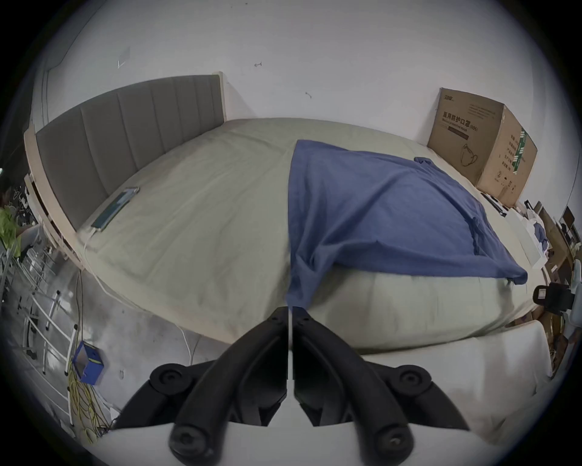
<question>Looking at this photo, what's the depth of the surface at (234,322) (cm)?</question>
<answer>approx. 15 cm</answer>
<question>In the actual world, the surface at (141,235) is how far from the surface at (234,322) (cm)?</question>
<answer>approx. 23 cm</answer>
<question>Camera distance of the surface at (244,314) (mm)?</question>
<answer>approx. 157 mm</answer>
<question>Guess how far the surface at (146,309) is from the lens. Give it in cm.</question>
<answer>approx. 15 cm</answer>
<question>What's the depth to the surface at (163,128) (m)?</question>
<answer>approx. 0.50 m</answer>
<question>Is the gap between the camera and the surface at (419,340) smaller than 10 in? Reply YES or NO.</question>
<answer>YES</answer>
